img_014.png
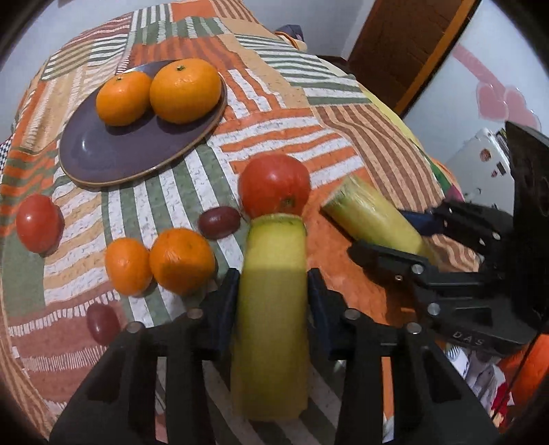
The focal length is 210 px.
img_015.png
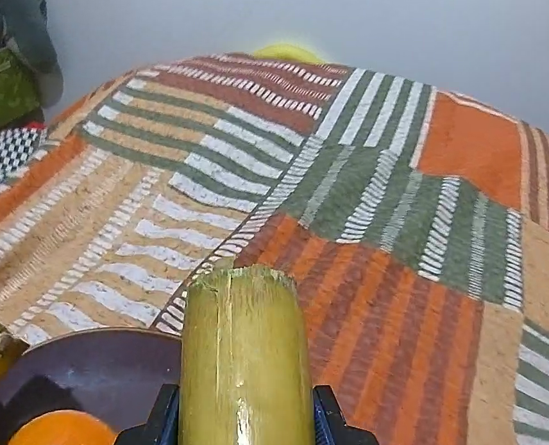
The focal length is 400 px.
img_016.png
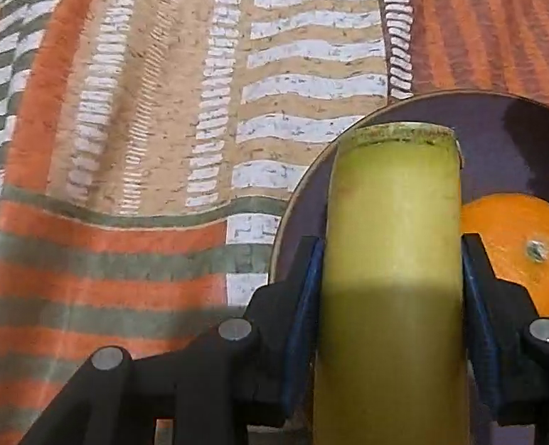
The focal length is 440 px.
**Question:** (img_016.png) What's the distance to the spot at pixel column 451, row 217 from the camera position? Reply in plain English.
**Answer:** The estimated depth of the spot at pixel column 451, row 217 from the camera is 100 millimetres.

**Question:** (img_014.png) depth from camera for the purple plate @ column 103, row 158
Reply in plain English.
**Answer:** The camera sees the purple plate @ column 103, row 158 at a depth of 138 millimetres.

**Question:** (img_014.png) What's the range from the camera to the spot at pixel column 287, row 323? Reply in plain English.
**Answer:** The distance from the camera to the spot at pixel column 287, row 323 is 84 millimetres.

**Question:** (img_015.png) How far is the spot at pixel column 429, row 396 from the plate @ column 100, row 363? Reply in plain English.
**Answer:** The estimated distance from the plate @ column 100, row 363 to the spot at pixel column 429, row 396 is 178 millimetres.

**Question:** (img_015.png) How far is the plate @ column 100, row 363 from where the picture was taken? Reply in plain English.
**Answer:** Measured from the camera, the plate @ column 100, row 363 is 180 millimetres away.

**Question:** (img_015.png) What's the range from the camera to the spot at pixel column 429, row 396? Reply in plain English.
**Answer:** The spot at pixel column 429, row 396 has a depth from the camera of 190 millimetres.

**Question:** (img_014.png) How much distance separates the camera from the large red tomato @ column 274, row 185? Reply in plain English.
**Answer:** The large red tomato @ column 274, row 185 has a depth from the camera of 111 millimetres.

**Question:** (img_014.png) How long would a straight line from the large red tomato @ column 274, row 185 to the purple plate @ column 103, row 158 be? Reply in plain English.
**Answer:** The Euclidean distance from the large red tomato @ column 274, row 185 to the purple plate @ column 103, row 158 measures 163 millimetres.

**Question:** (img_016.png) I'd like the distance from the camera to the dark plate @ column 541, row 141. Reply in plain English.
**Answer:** The camera is separated from the dark plate @ column 541, row 141 by 177 millimetres.

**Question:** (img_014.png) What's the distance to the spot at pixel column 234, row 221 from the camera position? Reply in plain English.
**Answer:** Along the camera's viewing axis, the spot at pixel column 234, row 221 is 130 millimetres out.

